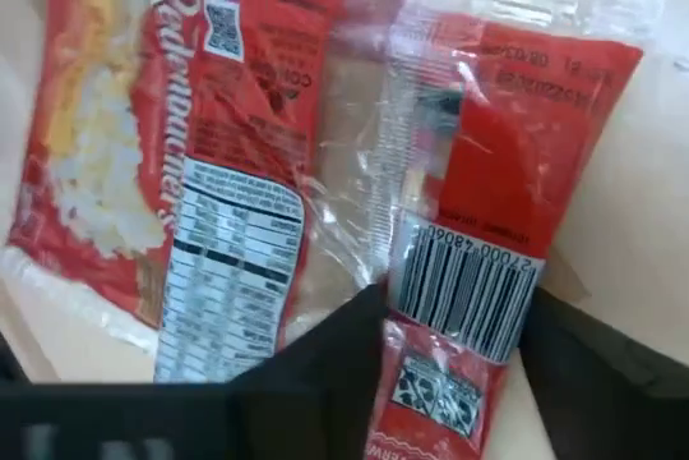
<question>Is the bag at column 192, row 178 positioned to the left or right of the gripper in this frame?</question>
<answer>It's left for the bag at column 192, row 178.</answer>
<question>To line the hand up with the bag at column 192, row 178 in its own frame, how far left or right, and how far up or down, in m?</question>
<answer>It's 0.069 m left and 0.030 m up.</answer>
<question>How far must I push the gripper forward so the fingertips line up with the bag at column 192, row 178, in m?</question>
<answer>Looks like 0.013 m.</answer>
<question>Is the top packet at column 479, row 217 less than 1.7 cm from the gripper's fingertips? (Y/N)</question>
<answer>N</answer>
